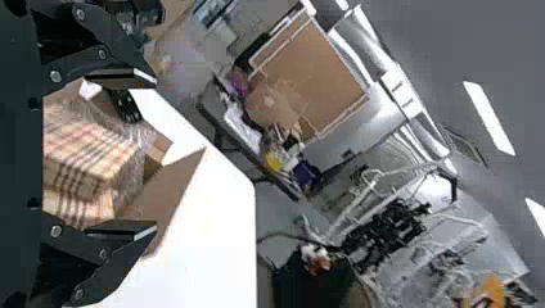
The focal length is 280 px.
The point at [415, 159] vs the point at [516, 104]: is the first one nearer the camera? True or false?
Answer: False
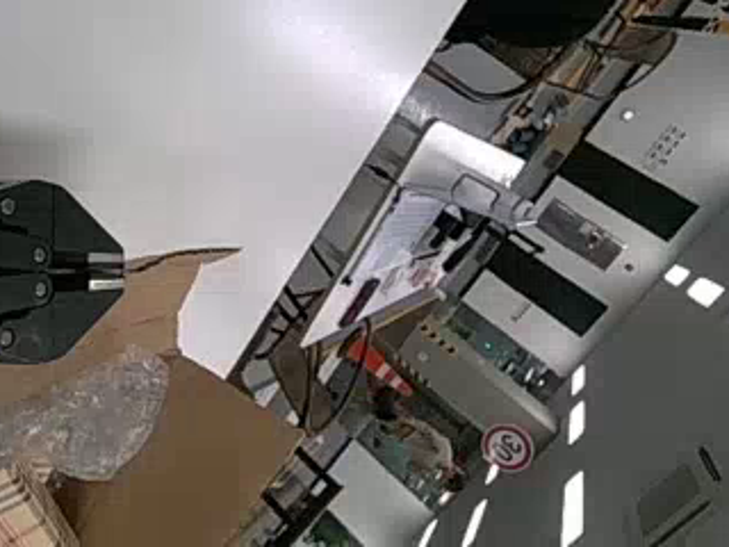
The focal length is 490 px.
The point at [611, 121] vs the point at [130, 133]: is the first one nearer the camera? True or false?
Answer: False
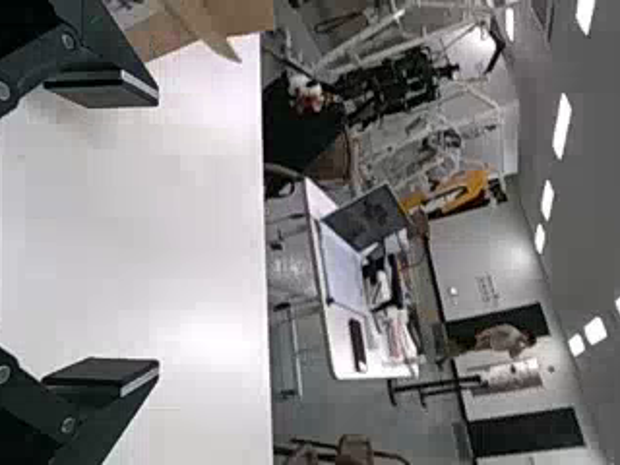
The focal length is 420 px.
The point at [413, 425] vs the point at [597, 41]: is the first one nearer the camera? True or false?
Answer: False
